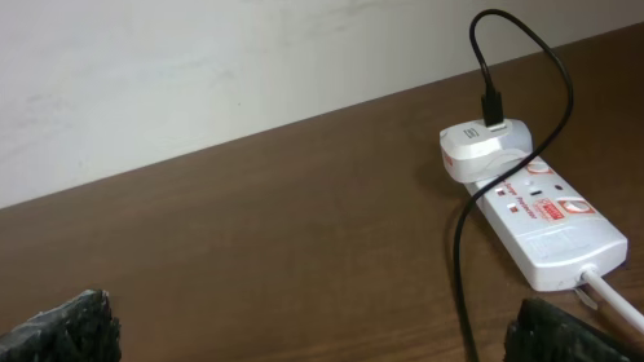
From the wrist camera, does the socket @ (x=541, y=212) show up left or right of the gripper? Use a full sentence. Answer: In this image, the socket @ (x=541, y=212) sits on the gripper's right.
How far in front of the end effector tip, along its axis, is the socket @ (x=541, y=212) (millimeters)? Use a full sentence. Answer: The approach-axis offset between the TCP and the socket @ (x=541, y=212) is 187 millimeters.
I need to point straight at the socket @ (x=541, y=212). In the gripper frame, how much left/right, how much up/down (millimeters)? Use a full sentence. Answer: Move the gripper 160 millimeters to the right and 88 millimeters down.
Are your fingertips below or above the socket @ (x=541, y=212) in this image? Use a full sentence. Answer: The fingertips appear below the socket @ (x=541, y=212) in the image.
